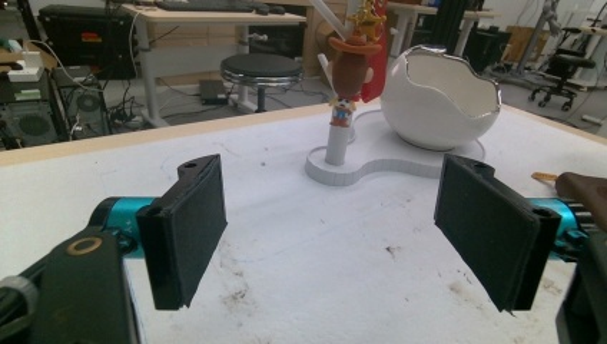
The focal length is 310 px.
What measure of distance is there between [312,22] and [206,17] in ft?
5.488

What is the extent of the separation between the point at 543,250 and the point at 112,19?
2660mm

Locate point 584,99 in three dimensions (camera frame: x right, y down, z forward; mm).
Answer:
(2934, -757, 3221)

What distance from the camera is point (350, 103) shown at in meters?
0.261

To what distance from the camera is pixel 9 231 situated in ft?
0.713

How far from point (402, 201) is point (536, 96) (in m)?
3.872

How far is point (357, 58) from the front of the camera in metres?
0.239

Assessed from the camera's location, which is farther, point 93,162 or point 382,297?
point 93,162

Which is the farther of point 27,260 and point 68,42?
point 68,42

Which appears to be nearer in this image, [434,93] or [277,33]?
[434,93]

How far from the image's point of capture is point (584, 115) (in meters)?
2.809

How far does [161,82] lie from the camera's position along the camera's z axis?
2309mm

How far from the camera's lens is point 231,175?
0.305 m

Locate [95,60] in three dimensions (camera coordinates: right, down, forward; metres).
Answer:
(-1.498, -0.799, 2.214)

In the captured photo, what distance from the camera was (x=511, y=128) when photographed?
51.8 centimetres

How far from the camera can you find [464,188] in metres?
0.091

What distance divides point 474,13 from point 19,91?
135.95 inches
